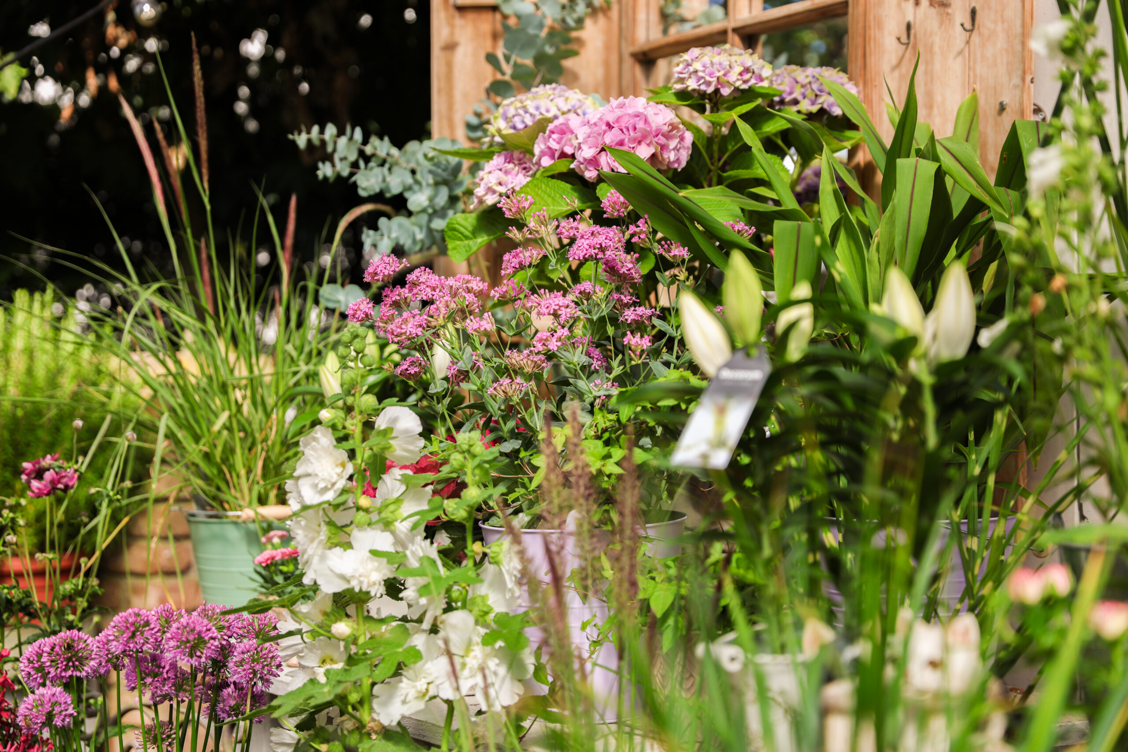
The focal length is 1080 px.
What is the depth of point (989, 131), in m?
1.345
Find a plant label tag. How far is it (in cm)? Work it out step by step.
Pixel: (722, 413)
Opposite edges: (689, 467), (762, 349)
Apparent size = √((762 - 689)² + (467 - 349)²) = 139 px
Physical size ≈ 10.1 cm
Depth = focal length · physical size / apparent size = 1080 · 10.1 / 139 = 78.5 cm
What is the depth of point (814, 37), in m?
1.659
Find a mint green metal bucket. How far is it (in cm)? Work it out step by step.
Pixel: (224, 557)
Opposite edges: (212, 512), (239, 605)
Apparent size = √((239 - 212)² + (605 - 512)²) = 97 px
Physical size ≈ 13.9 cm
Depth = focal length · physical size / apparent size = 1080 · 13.9 / 97 = 154.8 cm
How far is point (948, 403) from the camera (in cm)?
81.3
